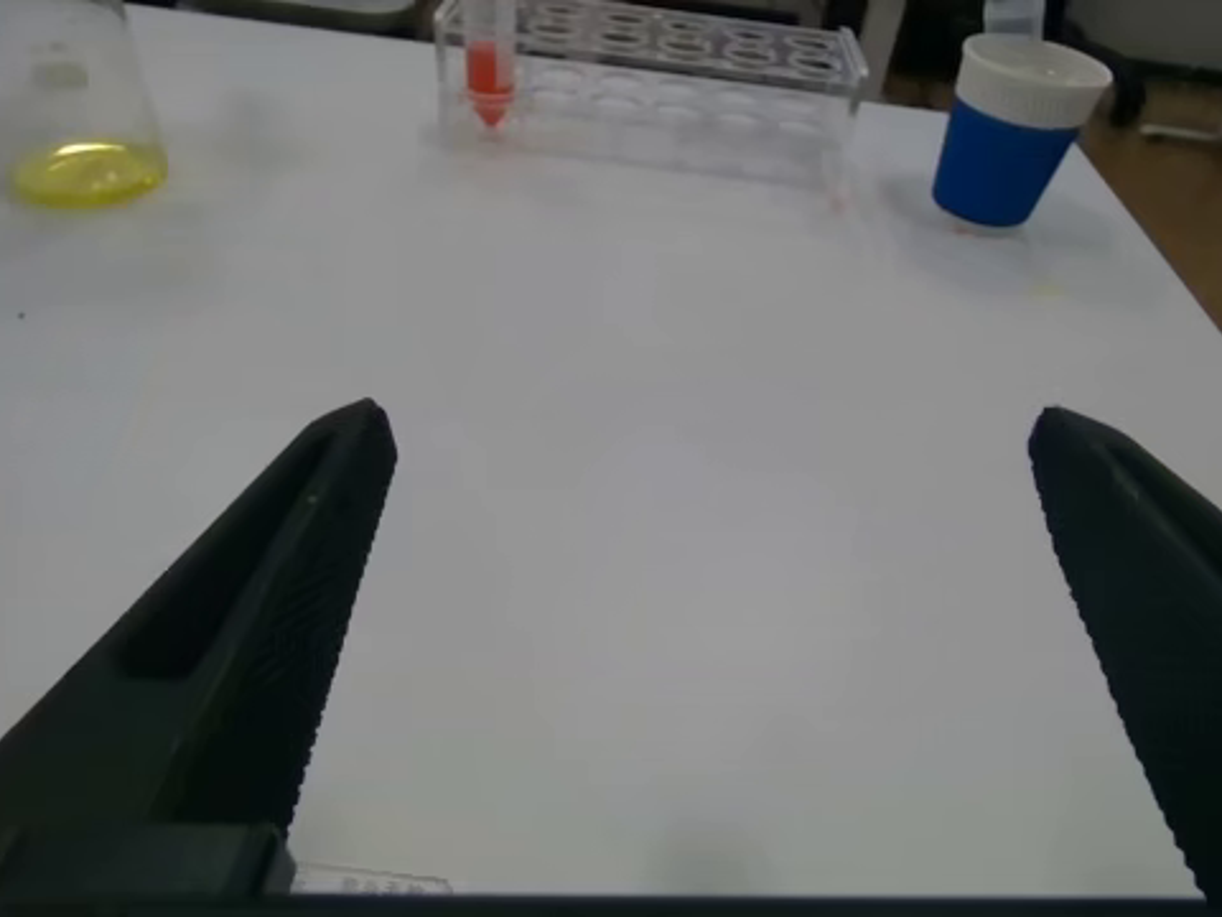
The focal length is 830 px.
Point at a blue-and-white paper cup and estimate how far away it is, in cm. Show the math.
Position in the image: (1032, 85)
Opposite edges: (950, 119), (1067, 144)
Size in pixels = √((1067 - 950)² + (144 - 119)²) = 120 px
True size ≈ 6.3 cm
Depth = focal length × true size / size in pixels = 830 × 6.3 / 120 = 43.6 cm
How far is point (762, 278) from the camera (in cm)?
42.6
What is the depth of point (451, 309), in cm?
38.0
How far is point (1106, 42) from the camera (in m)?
3.189
